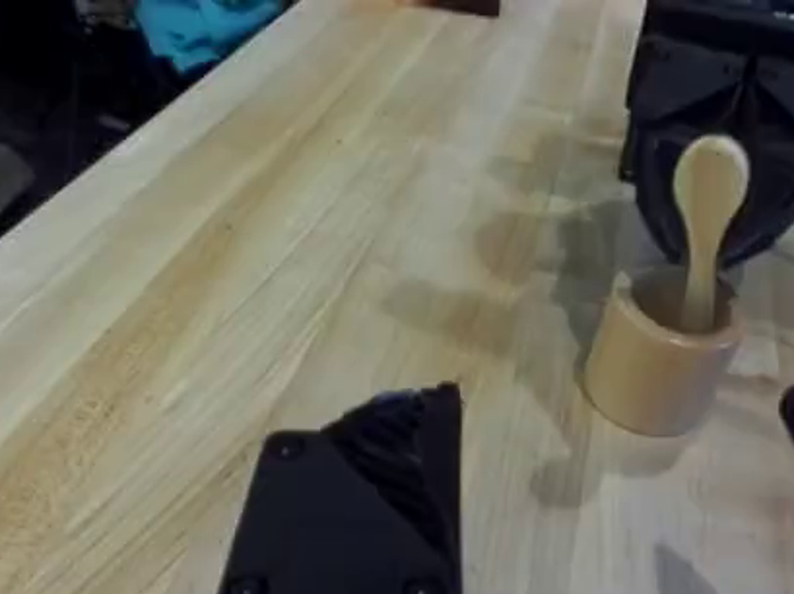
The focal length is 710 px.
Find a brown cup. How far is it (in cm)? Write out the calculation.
Pixel: (655, 367)
Edges: (597, 329), (725, 372)
Size in the image = √((725 − 597)² + (372 − 329)²) = 135 px
Physical size ≈ 5.6 cm
Distance from the camera = focal length × physical size ÷ size in the image = 710 × 5.6 ÷ 135 = 29.5 cm
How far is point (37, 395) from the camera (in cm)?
29.9
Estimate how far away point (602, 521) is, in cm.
28.6
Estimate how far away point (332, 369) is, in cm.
32.9
